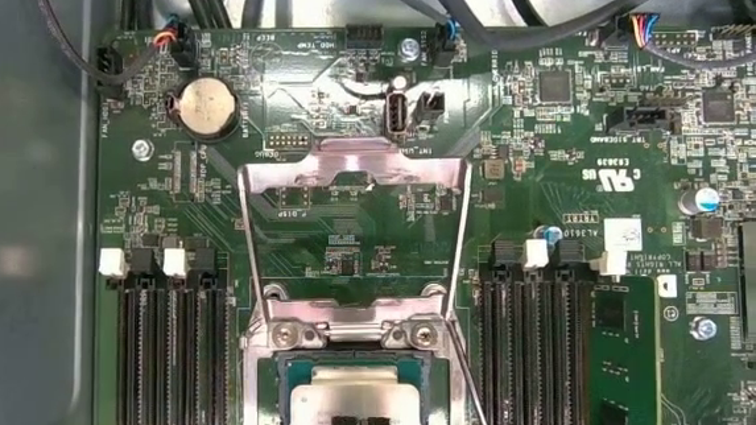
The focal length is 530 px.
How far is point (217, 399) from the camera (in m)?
0.18
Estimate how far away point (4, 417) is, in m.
0.14
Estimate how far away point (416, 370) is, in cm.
17.4
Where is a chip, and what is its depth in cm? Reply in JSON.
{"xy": [719, 103], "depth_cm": 18.3}
